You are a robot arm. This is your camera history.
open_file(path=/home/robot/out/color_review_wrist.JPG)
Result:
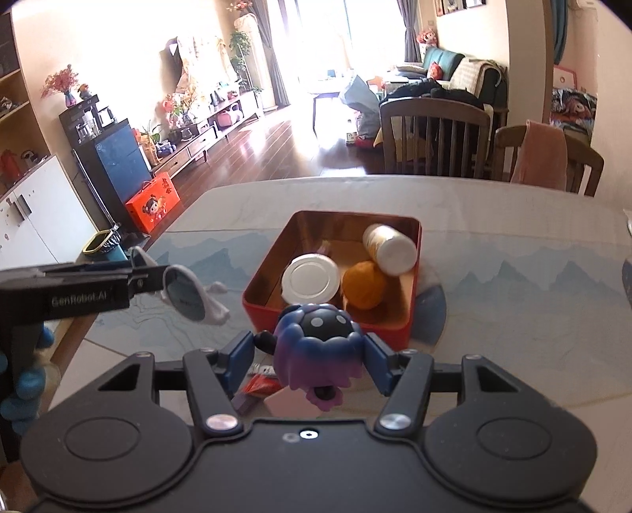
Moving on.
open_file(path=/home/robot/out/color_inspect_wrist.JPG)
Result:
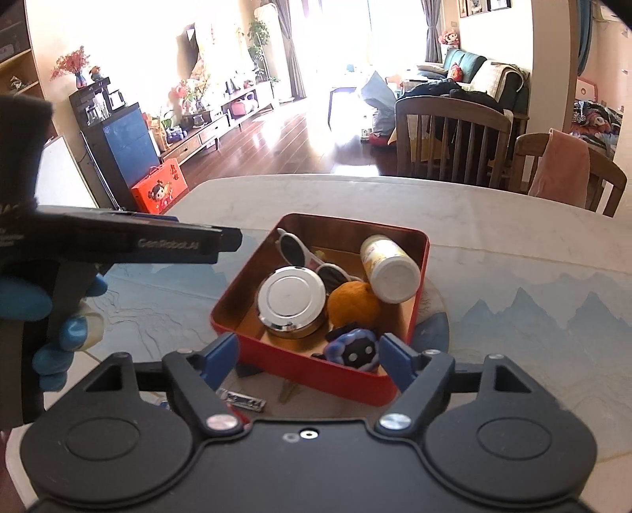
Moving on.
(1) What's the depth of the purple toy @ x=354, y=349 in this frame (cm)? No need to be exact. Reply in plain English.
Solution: It's roughly 22 cm from the lens.
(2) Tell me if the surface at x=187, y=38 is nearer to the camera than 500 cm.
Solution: Yes.
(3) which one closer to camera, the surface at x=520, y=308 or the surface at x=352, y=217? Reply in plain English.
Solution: The surface at x=520, y=308, by the look of it.
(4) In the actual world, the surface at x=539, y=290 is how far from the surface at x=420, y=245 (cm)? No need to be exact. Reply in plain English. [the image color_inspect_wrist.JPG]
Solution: I get 18 cm.
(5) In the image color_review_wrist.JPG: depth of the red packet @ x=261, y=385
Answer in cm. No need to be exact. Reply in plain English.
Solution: It's 28 cm away.
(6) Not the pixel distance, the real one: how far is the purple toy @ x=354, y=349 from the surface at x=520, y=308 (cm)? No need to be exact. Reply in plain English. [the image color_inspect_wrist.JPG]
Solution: It comes to 22 cm.
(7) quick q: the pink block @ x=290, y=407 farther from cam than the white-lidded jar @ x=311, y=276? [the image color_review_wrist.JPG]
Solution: No.
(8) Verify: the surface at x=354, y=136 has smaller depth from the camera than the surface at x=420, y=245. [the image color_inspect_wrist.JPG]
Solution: No.
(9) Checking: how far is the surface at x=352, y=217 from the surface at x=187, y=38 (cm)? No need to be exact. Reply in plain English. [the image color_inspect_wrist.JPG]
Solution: Approximately 350 cm.
